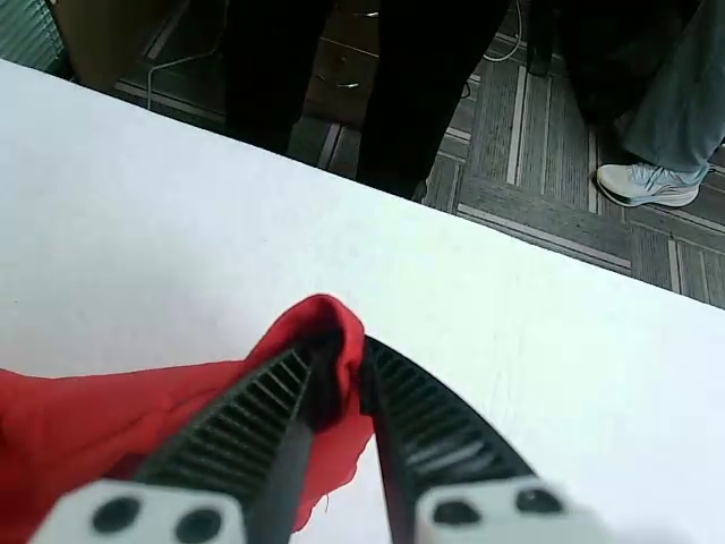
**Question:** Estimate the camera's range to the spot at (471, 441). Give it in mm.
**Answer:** It's roughly 91 millimetres from the lens.

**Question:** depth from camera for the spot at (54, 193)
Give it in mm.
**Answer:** The camera is 275 millimetres from the spot at (54, 193).

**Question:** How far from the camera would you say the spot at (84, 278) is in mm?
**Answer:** That's 259 millimetres.

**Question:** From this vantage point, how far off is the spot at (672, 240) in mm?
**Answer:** Its depth is about 1303 millimetres.

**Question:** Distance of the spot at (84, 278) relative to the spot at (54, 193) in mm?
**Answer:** About 54 millimetres.

